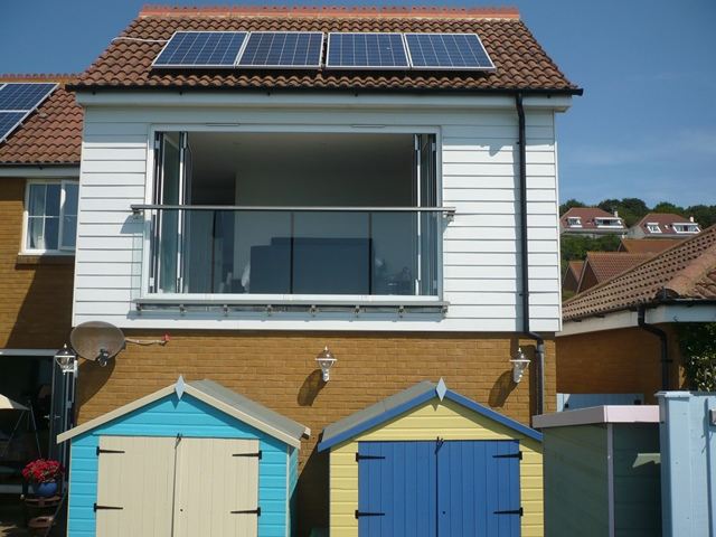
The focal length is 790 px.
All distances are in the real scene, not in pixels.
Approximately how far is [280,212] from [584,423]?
18.2ft

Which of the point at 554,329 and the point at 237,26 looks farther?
the point at 237,26

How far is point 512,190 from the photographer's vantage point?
1028 cm

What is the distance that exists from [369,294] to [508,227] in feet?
6.54

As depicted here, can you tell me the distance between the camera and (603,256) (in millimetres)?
41531

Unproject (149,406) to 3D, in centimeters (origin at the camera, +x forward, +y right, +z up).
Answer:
(853, -226, -149)

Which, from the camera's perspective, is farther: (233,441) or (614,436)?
(233,441)

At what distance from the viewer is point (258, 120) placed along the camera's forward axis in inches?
411

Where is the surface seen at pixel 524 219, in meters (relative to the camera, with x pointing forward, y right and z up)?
(10.13, 2.13, 0.63)

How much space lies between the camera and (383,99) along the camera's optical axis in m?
10.2

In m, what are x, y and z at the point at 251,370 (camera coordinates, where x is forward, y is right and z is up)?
(10.01, -1.36, -1.30)

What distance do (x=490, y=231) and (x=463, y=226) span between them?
35 cm

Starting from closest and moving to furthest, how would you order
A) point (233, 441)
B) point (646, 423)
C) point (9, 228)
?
1. point (646, 423)
2. point (233, 441)
3. point (9, 228)

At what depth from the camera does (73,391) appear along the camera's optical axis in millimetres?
12648

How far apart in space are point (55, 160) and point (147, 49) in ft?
8.13

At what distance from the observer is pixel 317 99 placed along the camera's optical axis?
10.2 m

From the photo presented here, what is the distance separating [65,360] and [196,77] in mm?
4165

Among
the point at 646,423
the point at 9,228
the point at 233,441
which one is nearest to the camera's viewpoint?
the point at 646,423

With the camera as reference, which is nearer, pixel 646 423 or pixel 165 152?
pixel 646 423

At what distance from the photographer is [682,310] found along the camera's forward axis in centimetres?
1002

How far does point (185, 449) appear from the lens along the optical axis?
845cm

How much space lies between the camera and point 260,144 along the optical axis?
38.0ft

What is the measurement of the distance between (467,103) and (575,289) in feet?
144
